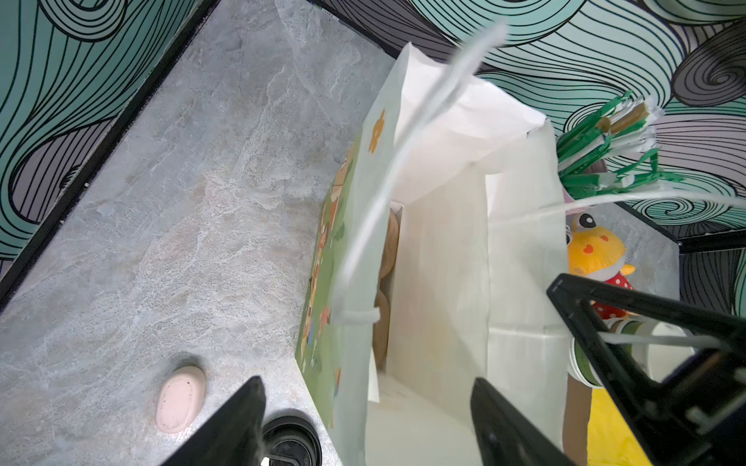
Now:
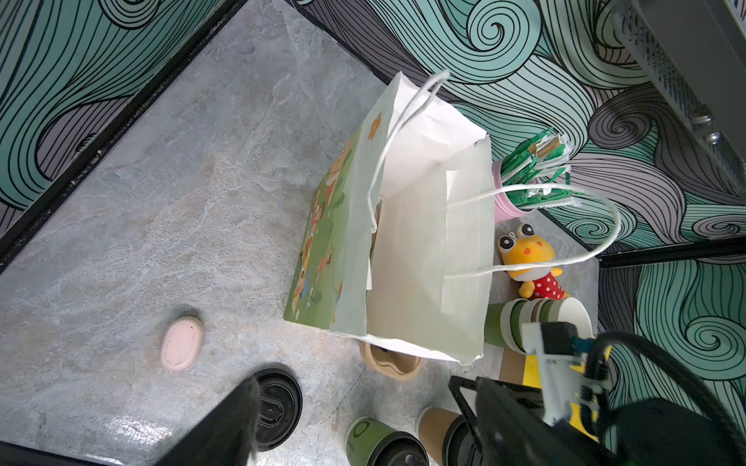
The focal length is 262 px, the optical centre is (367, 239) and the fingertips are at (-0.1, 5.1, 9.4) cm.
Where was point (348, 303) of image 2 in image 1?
[344, 411]
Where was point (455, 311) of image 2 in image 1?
[510, 385]
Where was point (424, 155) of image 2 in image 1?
[453, 154]
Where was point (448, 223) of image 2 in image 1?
[491, 249]
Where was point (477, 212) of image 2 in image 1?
[537, 236]
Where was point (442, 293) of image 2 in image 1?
[488, 352]
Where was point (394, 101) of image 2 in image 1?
[402, 90]
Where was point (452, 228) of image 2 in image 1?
[498, 257]
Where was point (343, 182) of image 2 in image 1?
[344, 206]
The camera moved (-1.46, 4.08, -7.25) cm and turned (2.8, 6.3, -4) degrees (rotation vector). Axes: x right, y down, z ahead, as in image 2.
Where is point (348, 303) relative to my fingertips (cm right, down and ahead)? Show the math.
Match in image 1: (344, 411)
Lens distortion: small
Corrected for the turn = (344, 411) rotated by (-2.8, -6.3, 4) degrees = (300, 430)
Parallax in y = 430 - 303 = 127 px
Pixels from centre = 430 - 239 = 191 px
Depth = (focal length × move down - pixels from centre × move ahead) / parallax = (262 × 4.08 - 191 × (-7.25)) / 127 = (1068.96 - (-1384.75)) / 127 = 2453.71 / 127 = 19.3 cm
Right of the camera ≈ -1.4 cm
Down from the camera ≈ 4.4 cm
Offset = (right, down, depth) - fingertips = (-1.4, 4.4, 19.3) - (-0.1, 5.1, 9.4) = (-1.3, -0.7, 9.9) cm
Between the fingers? no
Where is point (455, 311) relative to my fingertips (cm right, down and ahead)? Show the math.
Match in image 1: (510, 385)
Lens distortion: small
Corrected for the turn = (510, 385) rotated by (-2.8, -6.3, 4) degrees = (468, 403)
Parallax in y = 403 - 311 = 92 px
Pixels from centre = 403 - 239 = 164 px
Depth = (focal length × move down - pixels from centre × move ahead) / parallax = (262 × 4.08 - 164 × (-7.25)) / 92 = (1068.96 - (-1189)) / 92 = 2257.96 / 92 = 24.5 cm
Right of the camera ≈ 8.3 cm
Down from the camera ≈ 6.3 cm
Offset = (right, down, depth) - fingertips = (8.3, 6.3, 24.5) - (-0.1, 5.1, 9.4) = (8.4, 1.2, 15.1) cm
Between the fingers? no
